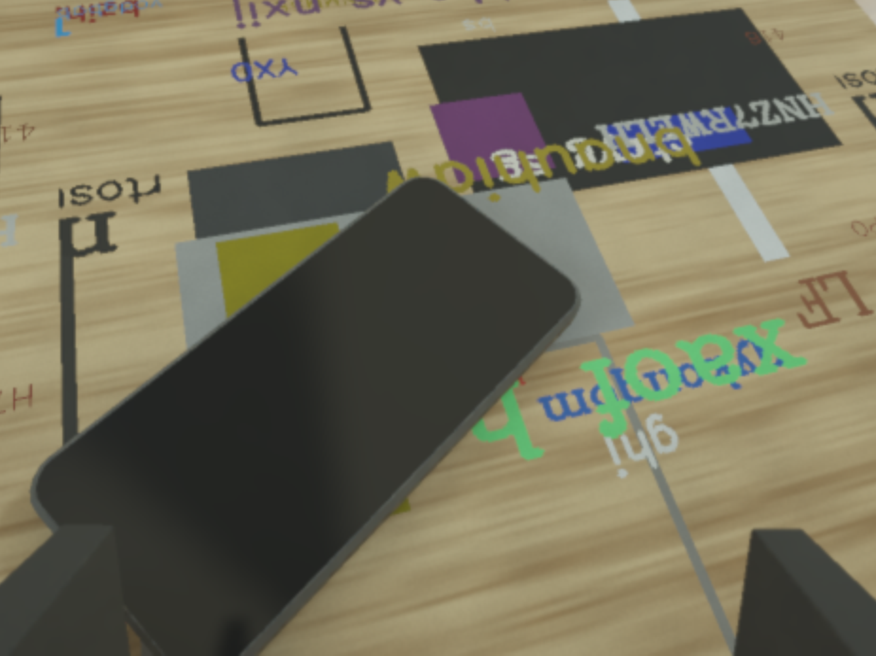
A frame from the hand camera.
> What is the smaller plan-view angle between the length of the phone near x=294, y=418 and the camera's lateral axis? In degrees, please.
48
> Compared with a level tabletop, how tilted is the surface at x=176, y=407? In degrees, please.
0
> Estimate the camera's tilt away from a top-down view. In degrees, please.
29
